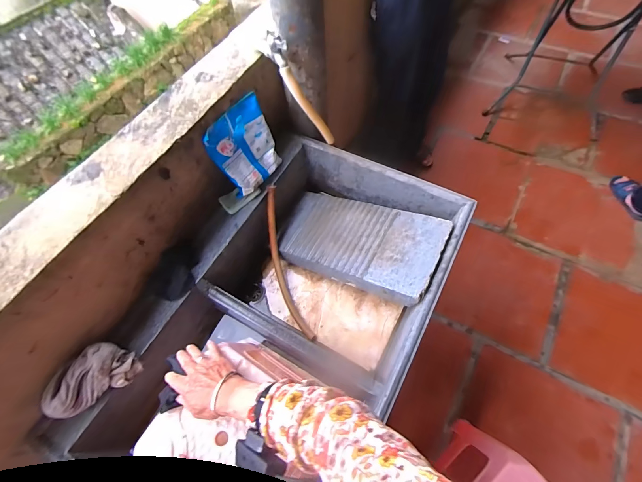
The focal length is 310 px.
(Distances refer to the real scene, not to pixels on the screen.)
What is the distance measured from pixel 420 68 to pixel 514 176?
0.902m

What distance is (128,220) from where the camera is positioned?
593 millimetres

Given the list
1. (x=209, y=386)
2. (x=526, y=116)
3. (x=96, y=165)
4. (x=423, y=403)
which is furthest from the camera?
(x=526, y=116)

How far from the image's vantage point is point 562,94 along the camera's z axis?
2083 mm

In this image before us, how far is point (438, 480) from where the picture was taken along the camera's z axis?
23.5cm

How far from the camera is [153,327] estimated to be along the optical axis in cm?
68.3

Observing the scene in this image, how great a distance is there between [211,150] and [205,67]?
8.03 inches

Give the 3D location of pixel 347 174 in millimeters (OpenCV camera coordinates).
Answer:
(78, -194, 907)

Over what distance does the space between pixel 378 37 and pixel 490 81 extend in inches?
65.46

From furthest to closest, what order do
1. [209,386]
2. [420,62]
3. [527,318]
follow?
[527,318]
[420,62]
[209,386]

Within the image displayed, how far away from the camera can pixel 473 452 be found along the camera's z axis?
103.4 cm

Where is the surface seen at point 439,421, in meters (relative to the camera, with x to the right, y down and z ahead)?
(0.499, 0.758, 1.299)

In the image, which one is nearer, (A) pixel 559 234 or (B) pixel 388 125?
(B) pixel 388 125

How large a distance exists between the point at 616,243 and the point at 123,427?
2.484 meters

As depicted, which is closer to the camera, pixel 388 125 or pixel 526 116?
pixel 388 125

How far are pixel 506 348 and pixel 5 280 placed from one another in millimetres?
1703

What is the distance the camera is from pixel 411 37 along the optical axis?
1.105m

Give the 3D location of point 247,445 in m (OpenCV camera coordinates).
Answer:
(-0.094, 0.259, 0.392)

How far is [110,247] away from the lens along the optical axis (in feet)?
1.907

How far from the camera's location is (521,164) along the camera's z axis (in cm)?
182.0

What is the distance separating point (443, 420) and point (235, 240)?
1178 millimetres

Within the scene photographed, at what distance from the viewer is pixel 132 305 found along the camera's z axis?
687 millimetres

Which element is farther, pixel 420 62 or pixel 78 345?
pixel 420 62
